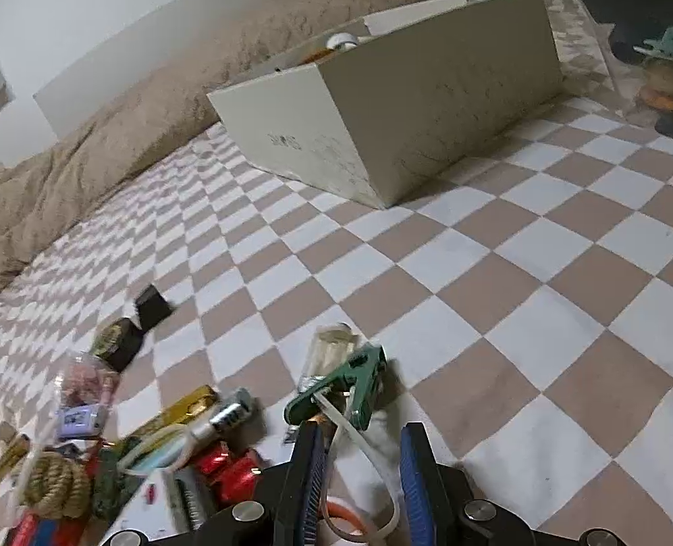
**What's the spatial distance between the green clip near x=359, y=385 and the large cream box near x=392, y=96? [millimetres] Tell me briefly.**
197 mm or so.

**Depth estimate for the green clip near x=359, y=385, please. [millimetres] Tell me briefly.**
Approximately 154 mm.

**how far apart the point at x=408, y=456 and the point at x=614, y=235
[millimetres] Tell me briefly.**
Estimated: 157 mm.

